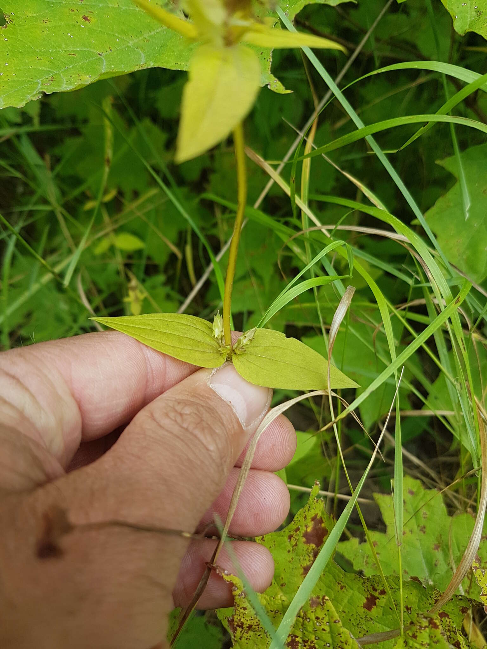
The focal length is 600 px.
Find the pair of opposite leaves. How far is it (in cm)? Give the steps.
Position in the image: (247, 356)
Edge pixels: (95, 319), (356, 383)
Apparent size = √((356 - 95)² + (383 - 319)²) = 269 px
Real size ≈ 7.5 cm
Distance = focal length · real size / apparent size = 600 · 7.5 / 269 = 16.7 cm
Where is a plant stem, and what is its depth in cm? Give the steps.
Position in the image: (235, 230)
Edge pixels: (225, 343), (241, 123)
Apparent size = √((241 - 225)² + (343 - 123)²) = 221 px
Real size ≈ 5.2 cm
Distance = focal length · real size / apparent size = 600 · 5.2 / 221 = 14.1 cm
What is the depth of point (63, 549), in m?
0.128
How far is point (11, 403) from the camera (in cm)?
15.6
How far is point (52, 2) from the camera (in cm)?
18.3
